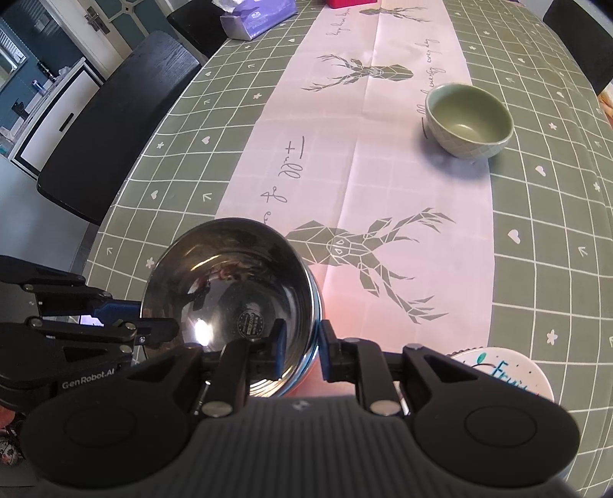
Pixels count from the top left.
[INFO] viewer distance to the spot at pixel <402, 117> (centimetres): 31
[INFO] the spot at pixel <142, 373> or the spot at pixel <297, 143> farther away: spot at pixel <297, 143>
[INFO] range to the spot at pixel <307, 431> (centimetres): 5
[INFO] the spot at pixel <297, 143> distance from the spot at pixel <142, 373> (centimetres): 32
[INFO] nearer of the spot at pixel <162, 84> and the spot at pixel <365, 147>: spot at pixel <365, 147>
